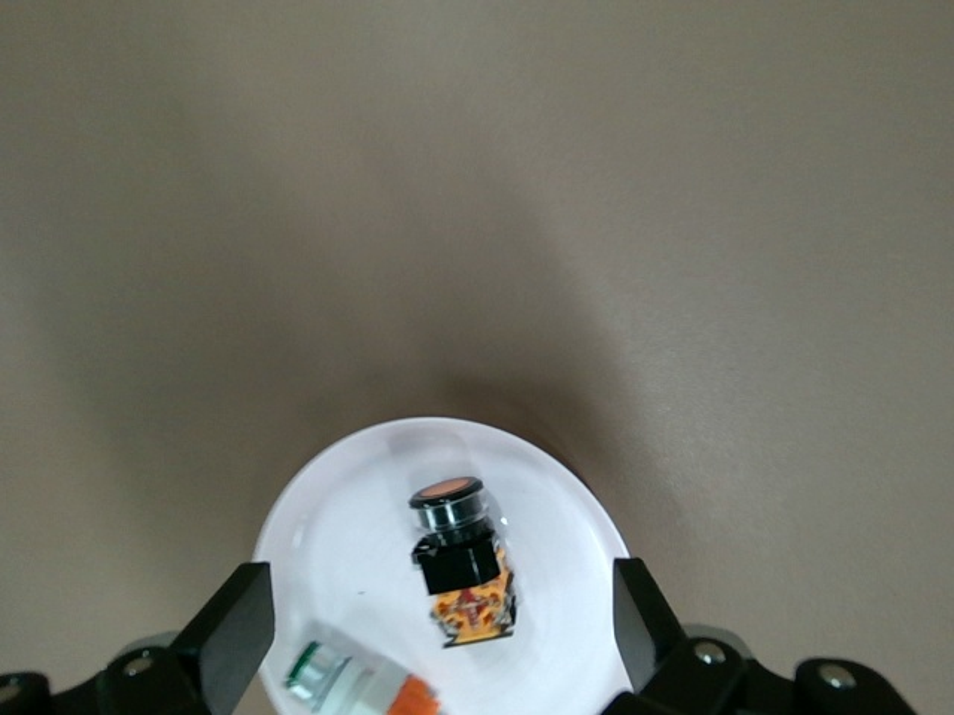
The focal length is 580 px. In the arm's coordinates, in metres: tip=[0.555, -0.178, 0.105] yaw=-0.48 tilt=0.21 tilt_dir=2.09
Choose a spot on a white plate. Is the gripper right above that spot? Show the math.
White plate: at (339, 536)
Where the gripper would land: (496, 487)
Gap right in the picture ≈ -0.078 m
Gap up in the picture ≈ -0.027 m
Picture right, in the arm's axes = (cos(yaw), sin(yaw)) = (cos(-0.48), sin(-0.48)) = (0.887, -0.462)
Picture up, in the arm's axes = (-sin(yaw), cos(yaw)) = (0.462, 0.887)
Move = gap right × picture right + gap up × picture up = -0.078 × (0.887, -0.462) + (-0.027) × (0.462, 0.887) = (-0.082, 0.012) m
Goal = tip + move = (0.555, -0.178) + (-0.082, 0.012) = (0.473, -0.166) m
Length of the move = √((-0.082)² + 0.012²) = 0.083 m
Lined up (within 0.02 m)? 0.083 ≥ 0.02, so no
